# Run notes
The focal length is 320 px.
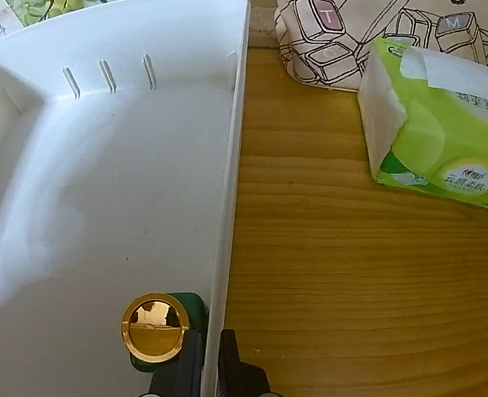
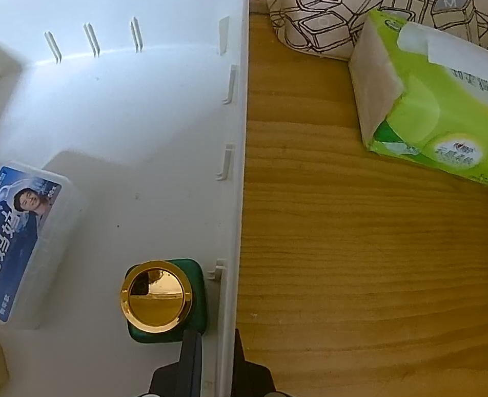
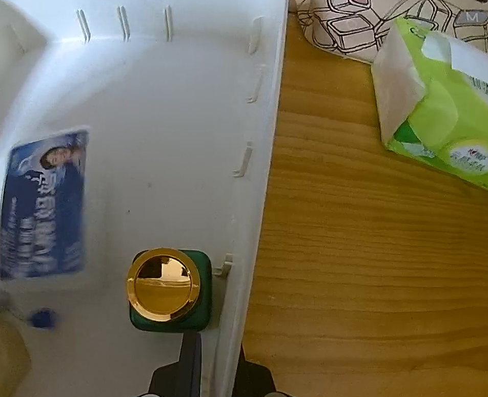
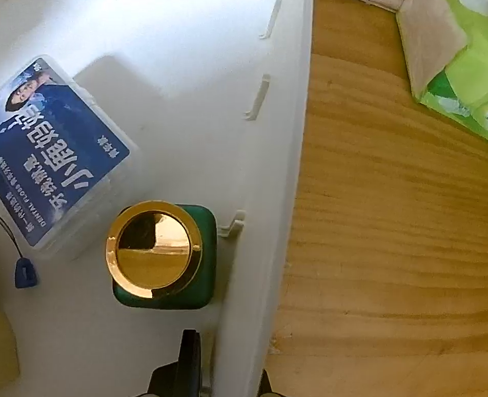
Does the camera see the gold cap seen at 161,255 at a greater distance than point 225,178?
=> nope
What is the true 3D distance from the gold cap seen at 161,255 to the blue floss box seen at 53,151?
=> 6.2cm
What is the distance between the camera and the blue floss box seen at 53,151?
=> 10.8cm
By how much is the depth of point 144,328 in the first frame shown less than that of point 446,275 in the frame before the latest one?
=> 6.1cm
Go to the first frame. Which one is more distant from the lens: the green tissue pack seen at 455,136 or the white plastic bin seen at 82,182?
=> the white plastic bin
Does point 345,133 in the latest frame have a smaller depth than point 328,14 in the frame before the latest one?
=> yep
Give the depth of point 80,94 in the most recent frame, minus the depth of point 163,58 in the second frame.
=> -11.3cm
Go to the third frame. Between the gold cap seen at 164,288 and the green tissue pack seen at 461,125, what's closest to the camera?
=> the gold cap
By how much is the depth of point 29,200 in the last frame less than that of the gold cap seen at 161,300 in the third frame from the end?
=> 2.6cm
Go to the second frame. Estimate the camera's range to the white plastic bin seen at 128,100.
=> 21.2cm
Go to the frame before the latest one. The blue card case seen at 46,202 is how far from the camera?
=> 14.1cm
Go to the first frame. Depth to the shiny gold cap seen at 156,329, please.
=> 12.8cm
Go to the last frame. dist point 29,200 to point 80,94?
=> 4.9cm
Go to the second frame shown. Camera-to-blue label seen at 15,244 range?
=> 13.3cm
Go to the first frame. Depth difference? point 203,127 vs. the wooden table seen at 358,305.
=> 6.0cm
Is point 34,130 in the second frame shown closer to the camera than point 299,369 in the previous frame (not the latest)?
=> nope
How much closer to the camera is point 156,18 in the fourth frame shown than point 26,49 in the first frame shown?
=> 3.5cm
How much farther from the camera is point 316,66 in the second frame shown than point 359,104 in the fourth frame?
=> 7.3cm
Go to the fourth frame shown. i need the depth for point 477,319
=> 15.1cm
